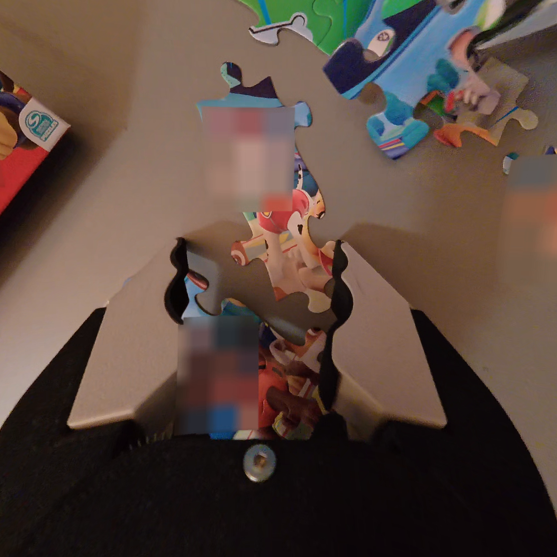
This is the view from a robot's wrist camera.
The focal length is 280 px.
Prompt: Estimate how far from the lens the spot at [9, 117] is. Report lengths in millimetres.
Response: 106 millimetres

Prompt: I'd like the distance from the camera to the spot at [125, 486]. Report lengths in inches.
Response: 1.8 inches

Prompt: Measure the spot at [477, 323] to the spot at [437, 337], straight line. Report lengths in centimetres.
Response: 10.2 centimetres

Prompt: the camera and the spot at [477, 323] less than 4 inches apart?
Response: no

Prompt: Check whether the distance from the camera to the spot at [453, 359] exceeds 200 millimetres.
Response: no

